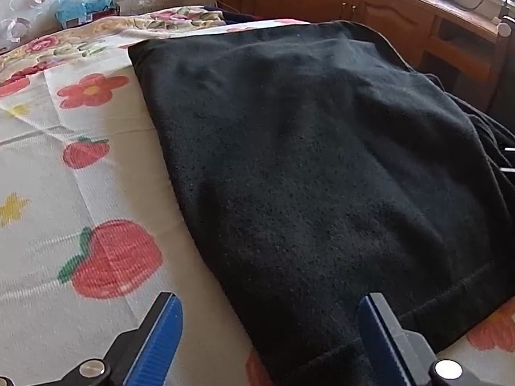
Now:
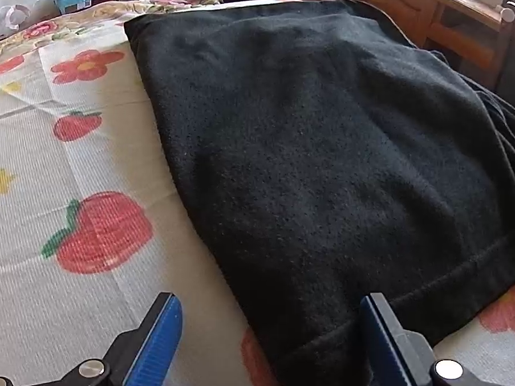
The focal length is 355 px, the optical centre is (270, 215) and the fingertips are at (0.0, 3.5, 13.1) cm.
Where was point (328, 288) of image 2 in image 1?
[325, 312]
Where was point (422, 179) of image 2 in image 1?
[414, 208]
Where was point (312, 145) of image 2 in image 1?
[310, 177]
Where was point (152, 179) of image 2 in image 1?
[160, 209]
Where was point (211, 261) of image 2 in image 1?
[217, 289]
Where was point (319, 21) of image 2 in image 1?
[317, 47]
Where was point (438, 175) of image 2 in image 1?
[430, 203]
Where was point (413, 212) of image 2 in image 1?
[405, 240]
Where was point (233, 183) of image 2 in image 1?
[237, 215]
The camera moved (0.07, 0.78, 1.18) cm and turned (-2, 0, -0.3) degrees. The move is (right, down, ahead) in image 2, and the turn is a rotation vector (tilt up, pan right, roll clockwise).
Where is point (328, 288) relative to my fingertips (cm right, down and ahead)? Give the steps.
Match in image 1: (325, 312)
Lens distortion: too large to triangulate
Estimated depth ~ 11.8 cm
Right of the camera = (x - centre x) * depth / focal length = (328 - 270) * 11.8 / 355 = 1.9 cm
Down from the camera = (y - centre y) * depth / focal length = (288 - 215) * 11.8 / 355 = 2.4 cm
From the fingertips = (right, down, depth) - fingertips = (1.9, 2.4, 11.8) - (0.0, 3.5, 13.1) = (1.9, -1.1, -1.3) cm
Between the fingers? maybe
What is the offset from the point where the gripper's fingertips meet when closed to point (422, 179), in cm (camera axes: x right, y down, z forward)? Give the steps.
Match in image 1: (414, 208)
Lens distortion: too large to triangulate
Estimated depth ~ 15.4 cm
Right of the camera ~ 7.1 cm
Down from the camera ~ -1.7 cm
From the fingertips = (right, down, depth) - fingertips = (7.1, -1.7, 15.4) - (0.0, 3.5, 13.1) = (7.1, -5.2, 2.3) cm
Between the fingers? no
